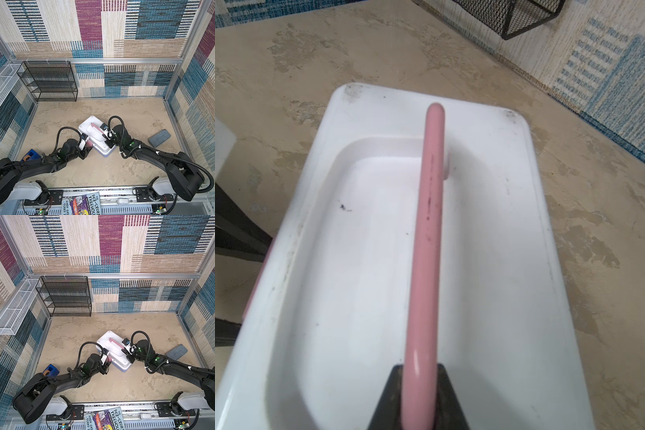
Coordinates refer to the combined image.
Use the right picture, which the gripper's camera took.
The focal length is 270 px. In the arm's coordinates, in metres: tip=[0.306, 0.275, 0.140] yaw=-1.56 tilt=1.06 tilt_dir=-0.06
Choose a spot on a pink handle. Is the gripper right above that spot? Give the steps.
Pink handle: pixel (428, 244)
Going straight down, the gripper lands at: (415, 384)
Error right in the picture ≈ -0.001 m
Error up in the picture ≈ 0.033 m
Picture right, in the arm's axes = (cos(yaw), sin(yaw)) = (cos(-1.56), sin(-1.56)) = (0.011, -1.000)
Picture up, in the arm's axes = (-sin(yaw), cos(yaw)) = (1.000, 0.011)
Move = error right × picture right + error up × picture up = -0.001 × (0.011, -1.000) + 0.033 × (1.000, 0.011) = (0.033, 0.001) m
New position = tip + move = (0.306, 0.275) + (0.033, 0.001) = (0.339, 0.276) m
Length of the move = √(0.033² + 0.001²) = 0.033 m
Lined up (within 0.02 m)? 0.033 ≥ 0.02, so no
